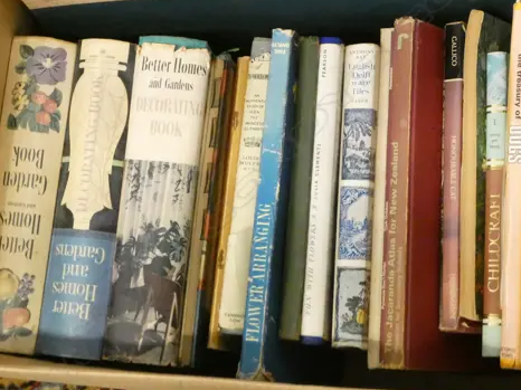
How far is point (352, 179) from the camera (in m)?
1.171
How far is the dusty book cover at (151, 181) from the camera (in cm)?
117.9
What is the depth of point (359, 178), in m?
1.171
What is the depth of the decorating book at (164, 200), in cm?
117.9
